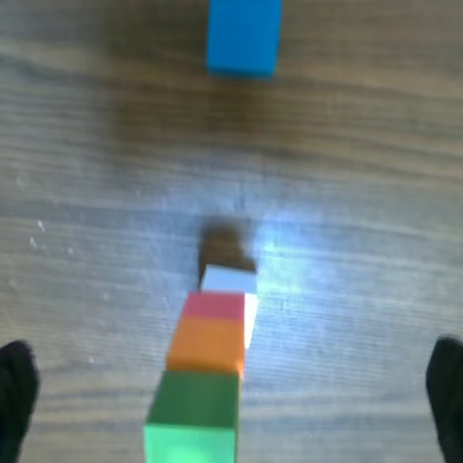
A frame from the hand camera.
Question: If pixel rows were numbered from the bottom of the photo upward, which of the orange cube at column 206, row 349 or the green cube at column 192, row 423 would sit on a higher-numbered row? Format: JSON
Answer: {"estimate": "the orange cube"}

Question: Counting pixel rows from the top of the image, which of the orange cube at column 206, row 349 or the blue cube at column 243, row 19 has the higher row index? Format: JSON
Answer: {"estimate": "the orange cube"}

